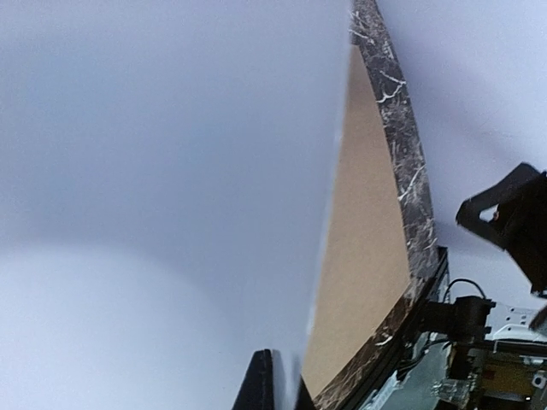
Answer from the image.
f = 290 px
More than 100cm between the camera and pixel (x=418, y=387)? True or false? -> False
More than 60cm between the camera and pixel (x=455, y=340)? True or false? -> False
More than 20cm between the camera and pixel (x=397, y=308)? True or false? -> True
More than 40cm between the camera and pixel (x=167, y=75)? True or false? -> False
More than 13cm between the camera and pixel (x=185, y=348)? True or false? -> True
More than 8cm between the camera and pixel (x=82, y=206)? True or false? -> True
Tell me the distance between the camera and pixel (x=77, y=92). Measure in centimeters. Number only. -> 16.0
What's the 3D distance pixel (x=167, y=75) to pixel (x=82, y=206) in centimeters? Number only. -> 11.8
